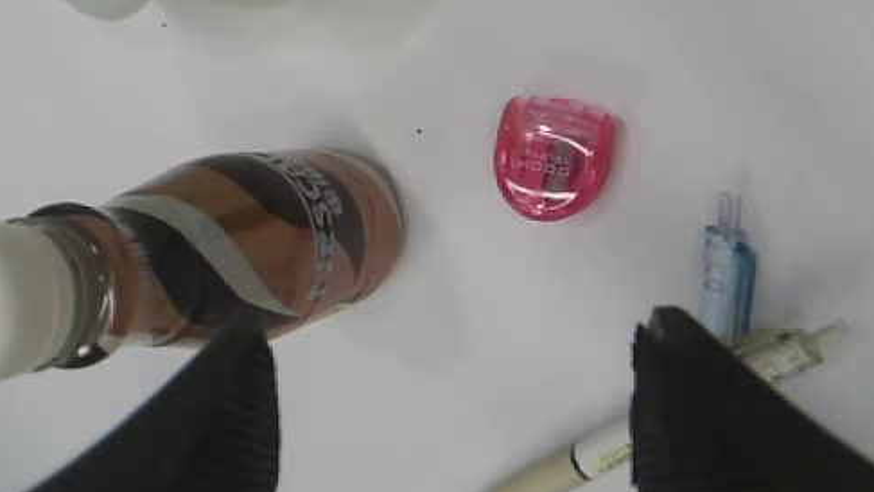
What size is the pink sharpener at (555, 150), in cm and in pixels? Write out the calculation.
Actual span ≈ 4.1 cm
Edges: (543, 222), (564, 98)
Apparent span = √((564 − 543)² + (222 − 98)²) = 126 px
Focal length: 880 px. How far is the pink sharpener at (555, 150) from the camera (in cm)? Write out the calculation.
Distance = focal length × actual span / apparent span = 880 × 4.1 / 126 = 28.6 cm
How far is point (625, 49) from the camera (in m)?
0.293
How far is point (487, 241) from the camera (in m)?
0.310
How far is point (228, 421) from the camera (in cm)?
9.5
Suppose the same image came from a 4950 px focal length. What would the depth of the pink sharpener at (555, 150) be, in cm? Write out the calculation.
Distance = focal length × actual span / apparent span = 4950 × 4.1 / 126 = 161.1 cm
